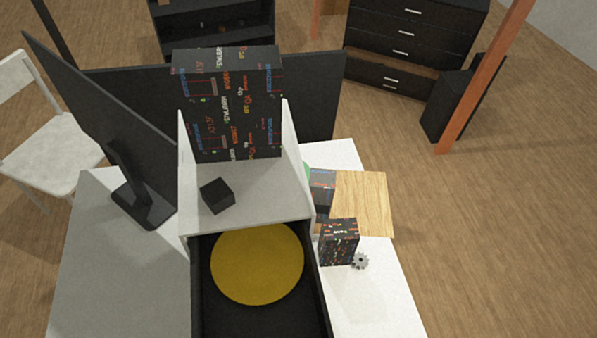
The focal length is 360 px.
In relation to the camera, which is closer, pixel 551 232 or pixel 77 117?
pixel 77 117

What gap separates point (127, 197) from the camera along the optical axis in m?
1.200

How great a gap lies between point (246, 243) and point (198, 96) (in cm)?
28.8

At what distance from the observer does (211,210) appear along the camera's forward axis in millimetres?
607

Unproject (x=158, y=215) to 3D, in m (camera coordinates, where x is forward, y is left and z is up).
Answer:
(1.164, 0.449, -0.151)

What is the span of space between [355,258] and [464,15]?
1884mm

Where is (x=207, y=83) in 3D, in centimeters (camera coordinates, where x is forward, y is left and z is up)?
(52.7, 13.3, 12.5)

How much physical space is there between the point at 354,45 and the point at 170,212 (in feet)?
6.652

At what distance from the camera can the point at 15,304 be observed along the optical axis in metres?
1.783

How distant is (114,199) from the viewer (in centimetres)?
119.3

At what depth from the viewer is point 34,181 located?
5.514ft

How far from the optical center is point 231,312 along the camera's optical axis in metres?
0.605

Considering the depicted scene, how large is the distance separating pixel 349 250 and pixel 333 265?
10.9 cm

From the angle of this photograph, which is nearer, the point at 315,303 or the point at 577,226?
the point at 315,303

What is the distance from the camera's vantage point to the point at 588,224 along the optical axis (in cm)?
221.5

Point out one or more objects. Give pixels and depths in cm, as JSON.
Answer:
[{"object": "block", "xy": [217, 196], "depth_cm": 59.0}, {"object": "plate", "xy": [257, 263], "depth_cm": 65.5}, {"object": "monitor", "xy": [126, 144], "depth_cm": 95.6}, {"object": "gear", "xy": [362, 263], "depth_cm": 108.7}]

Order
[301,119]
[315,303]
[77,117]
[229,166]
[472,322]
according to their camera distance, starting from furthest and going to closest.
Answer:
[472,322] → [301,119] → [77,117] → [229,166] → [315,303]

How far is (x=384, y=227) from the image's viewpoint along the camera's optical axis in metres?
1.184
